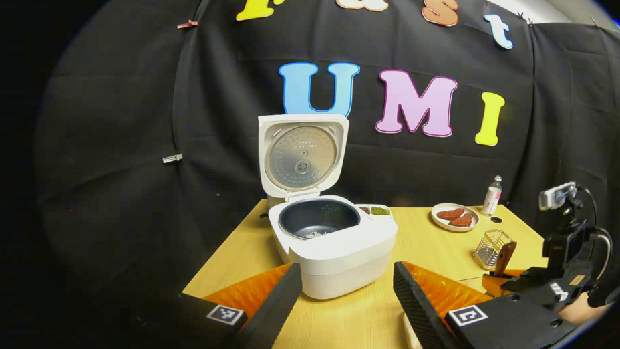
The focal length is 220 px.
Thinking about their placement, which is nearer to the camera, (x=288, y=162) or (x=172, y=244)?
(x=288, y=162)

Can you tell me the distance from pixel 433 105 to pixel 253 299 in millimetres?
952

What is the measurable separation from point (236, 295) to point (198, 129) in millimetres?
965

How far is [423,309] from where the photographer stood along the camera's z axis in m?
0.07

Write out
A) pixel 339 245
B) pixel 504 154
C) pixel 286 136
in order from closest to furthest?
1. pixel 339 245
2. pixel 286 136
3. pixel 504 154

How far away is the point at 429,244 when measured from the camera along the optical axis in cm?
56.9

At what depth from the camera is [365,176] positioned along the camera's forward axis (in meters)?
0.90

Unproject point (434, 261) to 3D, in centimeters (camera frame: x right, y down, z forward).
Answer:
(34.1, 28.9, 48.5)

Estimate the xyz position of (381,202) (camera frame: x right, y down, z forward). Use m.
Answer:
(0.325, 0.150, 0.928)

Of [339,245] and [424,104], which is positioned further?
[424,104]

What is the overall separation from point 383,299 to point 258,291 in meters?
0.42

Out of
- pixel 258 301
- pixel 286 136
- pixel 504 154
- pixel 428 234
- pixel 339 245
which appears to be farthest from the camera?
pixel 504 154

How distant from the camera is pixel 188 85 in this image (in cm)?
80.8

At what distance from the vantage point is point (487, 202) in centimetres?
66.7

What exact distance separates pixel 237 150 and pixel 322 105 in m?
0.43

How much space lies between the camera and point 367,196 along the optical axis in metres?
0.93

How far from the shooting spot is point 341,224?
592 mm

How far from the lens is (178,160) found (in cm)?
85.9

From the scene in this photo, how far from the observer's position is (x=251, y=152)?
3.017 feet

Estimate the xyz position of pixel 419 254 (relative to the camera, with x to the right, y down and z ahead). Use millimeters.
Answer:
(314, 275, 531)

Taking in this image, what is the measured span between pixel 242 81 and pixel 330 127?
21.48 inches

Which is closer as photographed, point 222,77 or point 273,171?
point 273,171

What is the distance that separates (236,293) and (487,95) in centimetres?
116.0
